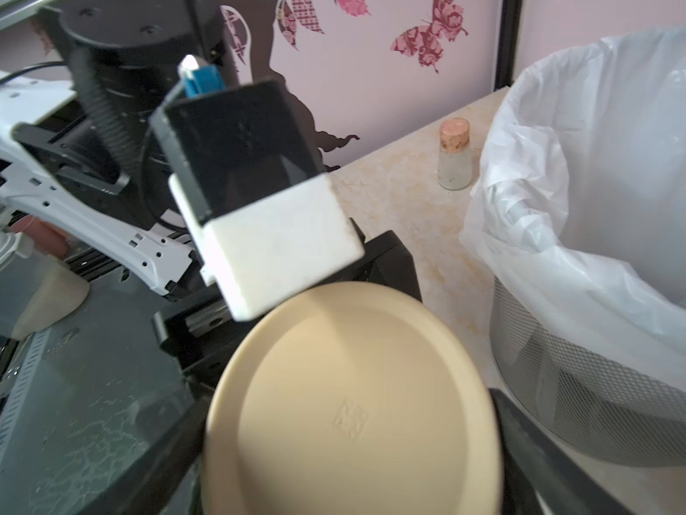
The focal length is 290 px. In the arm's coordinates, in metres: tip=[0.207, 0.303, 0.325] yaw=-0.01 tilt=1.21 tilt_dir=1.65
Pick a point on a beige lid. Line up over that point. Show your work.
Beige lid: pixel (352, 421)
Going straight down, the gripper lands at: (355, 410)
Error right in the picture ≈ 0.004 m
Error up in the picture ≈ -0.008 m
Picture right, in the arm's axes = (cos(yaw), sin(yaw)) = (cos(-0.01), sin(-0.01)) = (1.000, -0.010)
Picture up, in the arm's axes = (-sin(yaw), cos(yaw)) = (0.010, 1.000)
Move = error right × picture right + error up × picture up = 0.004 × (1.000, -0.010) + (-0.008) × (0.010, 1.000) = (0.004, -0.008) m
Goal = tip + move = (0.207, 0.303) + (0.004, -0.008) = (0.211, 0.295) m
Distance to move = √(0.004² + (-0.008)²) = 0.009 m
Lined up before the move (within 0.02 m)? 0.009 < 0.02, so yes
